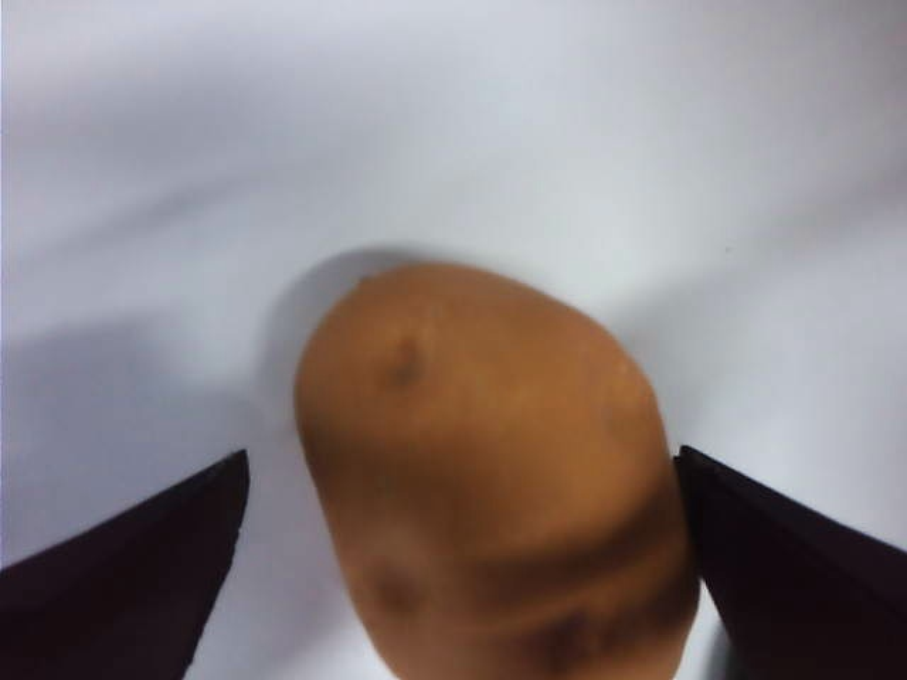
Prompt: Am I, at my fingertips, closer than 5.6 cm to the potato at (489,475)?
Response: Yes.

